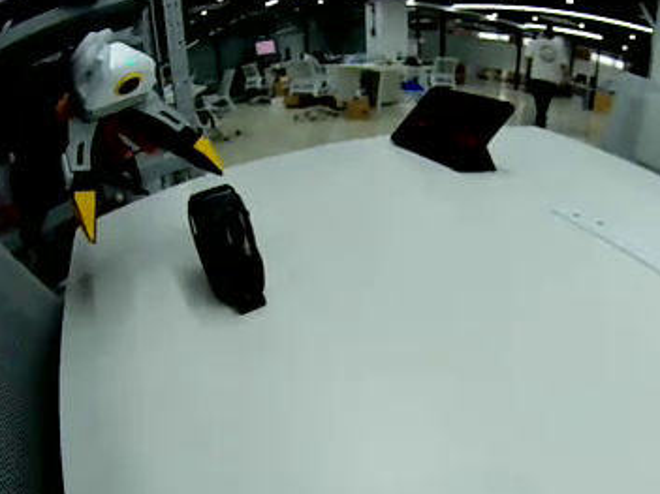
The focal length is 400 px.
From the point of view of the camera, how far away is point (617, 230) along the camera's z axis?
1.401 ft

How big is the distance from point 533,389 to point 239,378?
0.19 metres

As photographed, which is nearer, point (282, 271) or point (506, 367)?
point (506, 367)

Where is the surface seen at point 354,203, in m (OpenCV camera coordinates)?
(0.029, -0.053, 0.482)

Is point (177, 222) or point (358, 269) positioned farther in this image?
point (177, 222)

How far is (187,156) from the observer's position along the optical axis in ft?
1.28

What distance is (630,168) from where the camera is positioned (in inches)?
28.84

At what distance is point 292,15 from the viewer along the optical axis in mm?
5421

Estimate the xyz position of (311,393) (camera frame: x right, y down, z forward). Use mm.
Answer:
(-12, 89, 231)

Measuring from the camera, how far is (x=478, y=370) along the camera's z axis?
23.6 centimetres

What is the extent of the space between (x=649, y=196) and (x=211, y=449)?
78.7cm

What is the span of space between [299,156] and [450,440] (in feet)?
1.89

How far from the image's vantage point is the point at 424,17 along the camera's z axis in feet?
17.59

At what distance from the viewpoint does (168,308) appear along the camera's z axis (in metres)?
0.32

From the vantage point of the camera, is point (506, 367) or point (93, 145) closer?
point (506, 367)

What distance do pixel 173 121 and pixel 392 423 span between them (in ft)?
1.17

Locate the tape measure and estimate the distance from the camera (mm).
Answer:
[228, 245], 311 mm

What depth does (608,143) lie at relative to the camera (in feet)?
3.15
